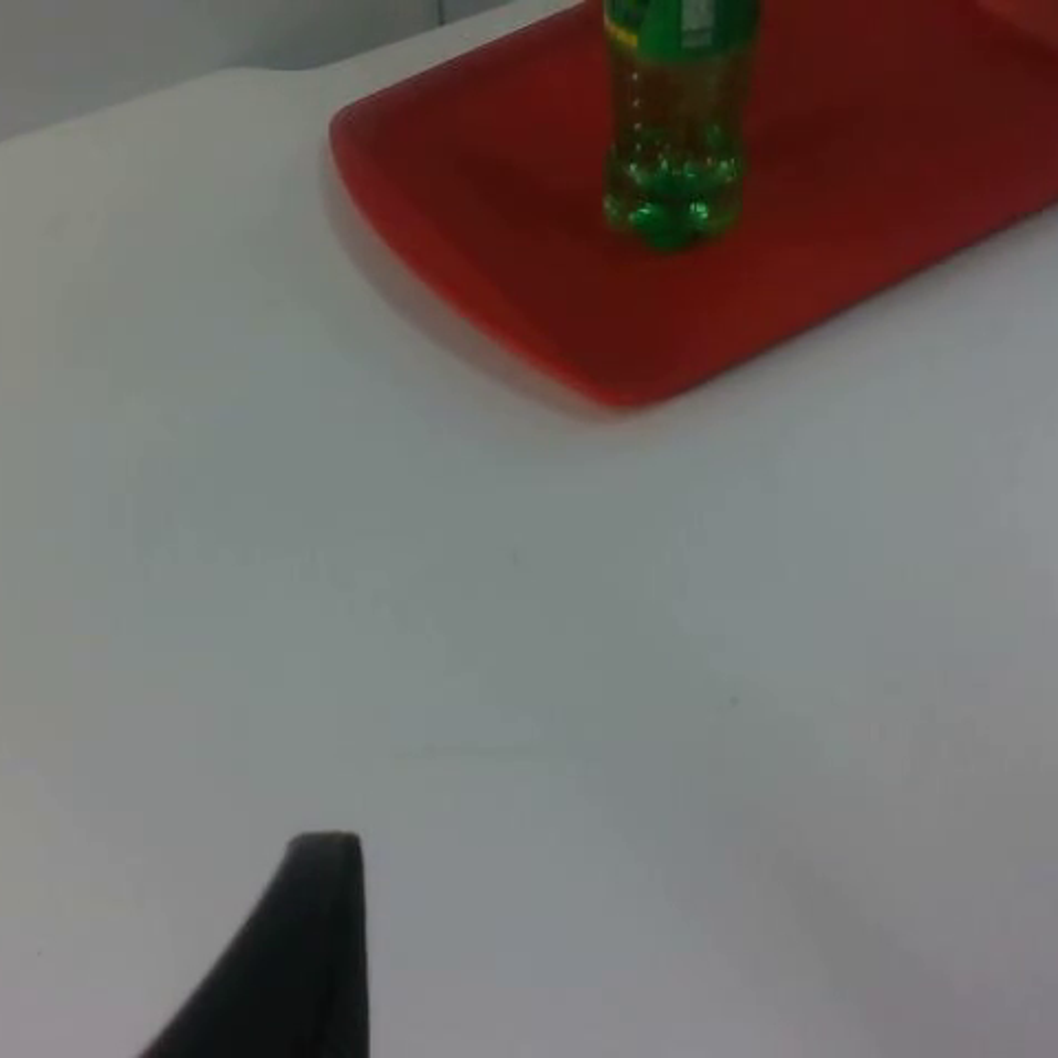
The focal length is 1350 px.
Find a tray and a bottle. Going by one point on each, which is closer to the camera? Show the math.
Tray: pixel (911, 122), depth: about 64.6 cm
Bottle: pixel (682, 54), depth: about 52.5 cm
Compare the depths: 52.5 < 64.6
Closer to the camera: bottle
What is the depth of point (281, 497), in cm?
54.0
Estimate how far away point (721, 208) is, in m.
0.59
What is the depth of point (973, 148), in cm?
62.9
